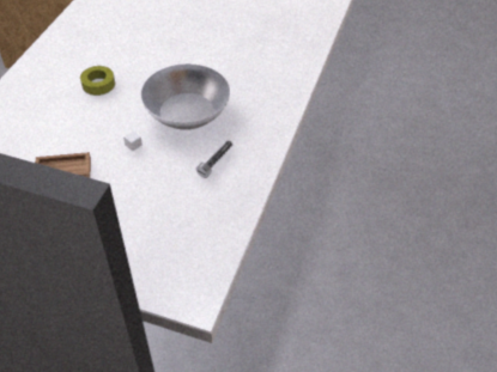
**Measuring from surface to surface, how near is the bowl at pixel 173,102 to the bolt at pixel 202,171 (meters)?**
0.042

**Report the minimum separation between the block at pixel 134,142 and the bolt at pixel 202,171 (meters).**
0.106

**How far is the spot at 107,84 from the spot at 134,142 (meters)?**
0.150

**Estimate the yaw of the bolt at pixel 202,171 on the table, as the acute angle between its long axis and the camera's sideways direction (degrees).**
57

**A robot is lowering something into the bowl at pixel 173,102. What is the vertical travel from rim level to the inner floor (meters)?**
0.041

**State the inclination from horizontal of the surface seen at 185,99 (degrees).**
1

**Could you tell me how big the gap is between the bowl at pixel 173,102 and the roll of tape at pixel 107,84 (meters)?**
0.074

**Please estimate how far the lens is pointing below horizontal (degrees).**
49

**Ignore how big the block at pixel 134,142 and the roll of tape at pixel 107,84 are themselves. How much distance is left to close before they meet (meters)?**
0.125

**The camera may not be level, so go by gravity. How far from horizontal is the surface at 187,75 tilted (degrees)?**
58

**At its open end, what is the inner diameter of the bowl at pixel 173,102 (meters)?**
0.141

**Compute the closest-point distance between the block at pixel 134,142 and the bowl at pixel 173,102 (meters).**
0.036

